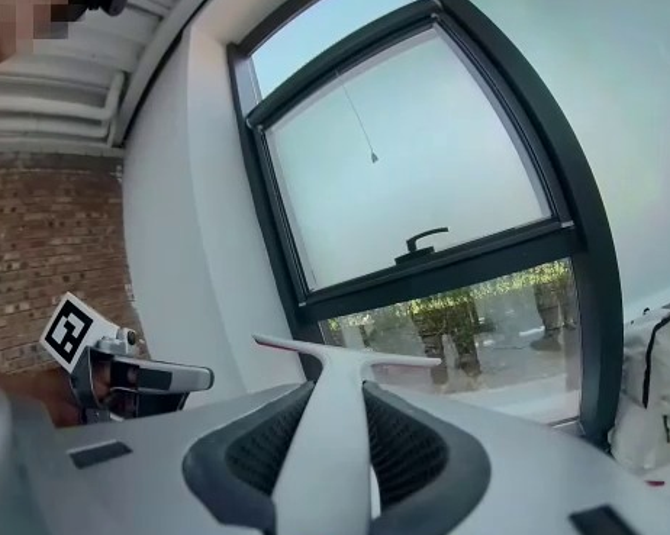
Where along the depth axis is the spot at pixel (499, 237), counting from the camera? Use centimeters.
The camera is 48.4cm from the spot at pixel (499, 237).
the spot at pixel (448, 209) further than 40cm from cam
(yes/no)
Yes.
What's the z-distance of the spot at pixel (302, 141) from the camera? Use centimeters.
Approximately 79.9cm.
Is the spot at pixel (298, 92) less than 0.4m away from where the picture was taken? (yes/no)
No.
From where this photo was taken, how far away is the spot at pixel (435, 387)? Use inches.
It's 27.5in away.
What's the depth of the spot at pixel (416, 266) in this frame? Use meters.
Looks like 0.590m.
